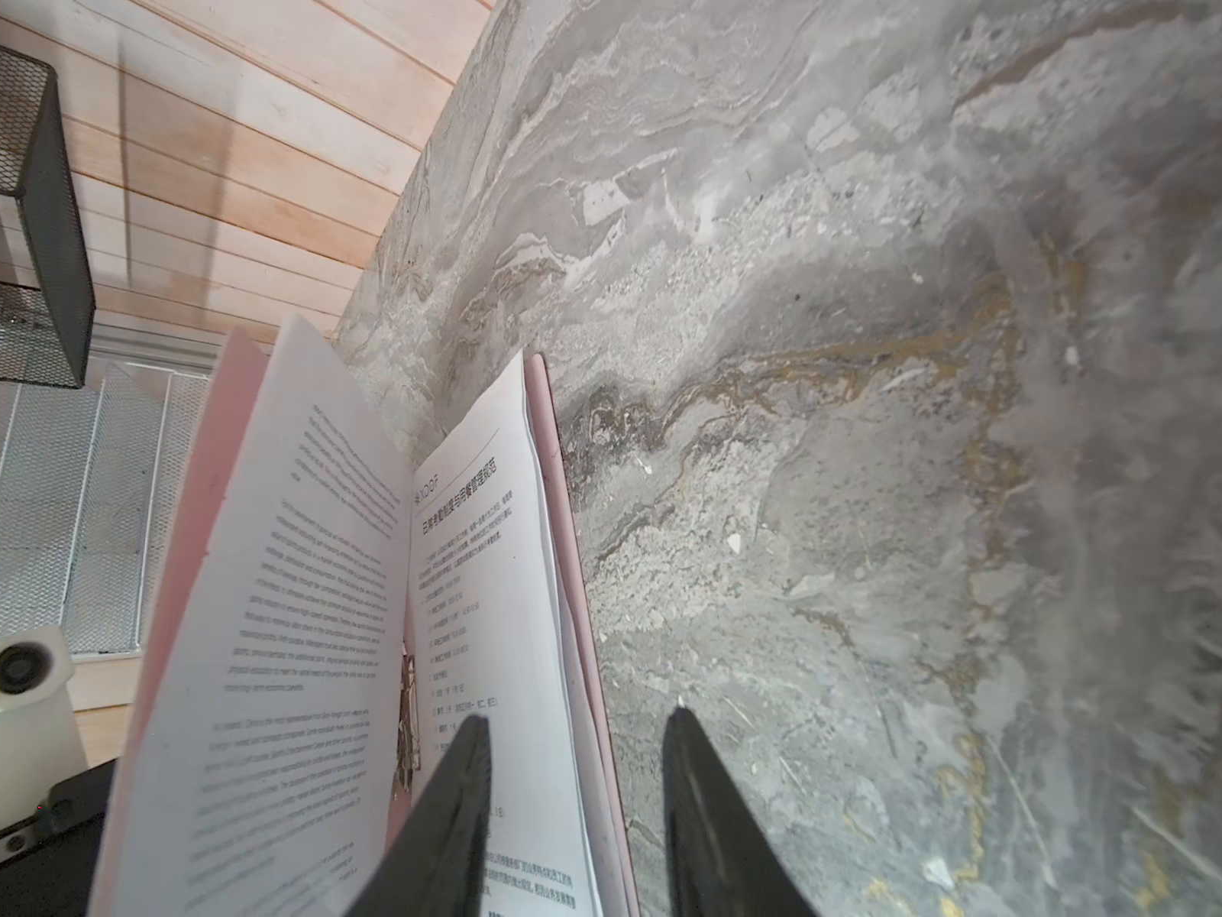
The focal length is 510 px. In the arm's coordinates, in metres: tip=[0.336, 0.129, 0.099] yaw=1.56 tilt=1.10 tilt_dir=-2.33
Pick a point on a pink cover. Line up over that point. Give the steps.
Pink cover: pixel (536, 377)
Going straight down, the gripper lands at: (812, 675)
Gap right in the picture ~ -0.135 m
Gap up in the picture ~ 0.118 m
Picture right, in the arm's axes = (cos(yaw), sin(yaw)) = (cos(1.56), sin(1.56)) = (0.011, 1.000)
Picture up, in the arm's axes = (-sin(yaw), cos(yaw)) = (-1.000, 0.011)
Move = gap right * picture right + gap up * picture up = -0.135 * (0.011, 1.000) + 0.118 * (-1.000, 0.011) = (-0.119, -0.134) m
Goal = tip + move = (0.336, 0.129) + (-0.119, -0.134) = (0.217, -0.005) m
Distance to move = sqrt((-0.119)**2 + (-0.134)**2) = 0.179 m
Lined up to begin with (within 0.02 m)? 0.179 >= 0.02, so no
